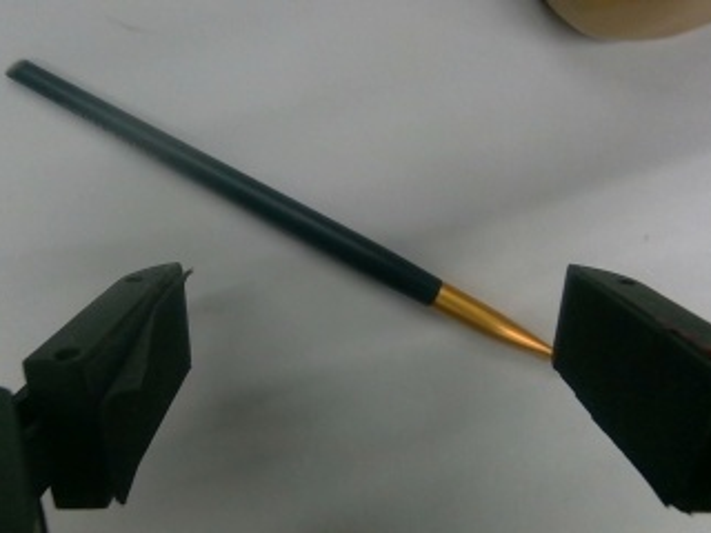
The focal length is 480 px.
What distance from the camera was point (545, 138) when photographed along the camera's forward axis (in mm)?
124

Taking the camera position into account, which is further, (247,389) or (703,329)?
(247,389)

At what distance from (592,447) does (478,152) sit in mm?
85

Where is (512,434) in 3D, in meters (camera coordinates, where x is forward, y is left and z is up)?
(0.129, -0.041, -0.044)

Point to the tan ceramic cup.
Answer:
(647, 16)

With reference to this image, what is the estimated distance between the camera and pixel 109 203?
0.11 m

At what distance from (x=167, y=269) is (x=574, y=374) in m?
0.08

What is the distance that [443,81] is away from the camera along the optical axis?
11.8 cm

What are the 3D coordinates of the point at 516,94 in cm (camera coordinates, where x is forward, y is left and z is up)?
(12.1, -4.0, 4.3)

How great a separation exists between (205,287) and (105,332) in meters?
0.05

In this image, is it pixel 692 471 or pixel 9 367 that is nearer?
pixel 692 471

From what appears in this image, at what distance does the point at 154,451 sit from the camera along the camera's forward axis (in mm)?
114

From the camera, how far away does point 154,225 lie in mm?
109

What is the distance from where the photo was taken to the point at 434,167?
0.12 metres

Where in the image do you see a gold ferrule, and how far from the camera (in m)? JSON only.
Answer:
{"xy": [485, 316], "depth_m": 0.122}

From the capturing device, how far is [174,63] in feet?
0.35

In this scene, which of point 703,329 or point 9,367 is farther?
point 9,367

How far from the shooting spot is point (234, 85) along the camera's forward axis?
0.361 feet

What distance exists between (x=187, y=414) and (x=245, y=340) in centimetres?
2.3
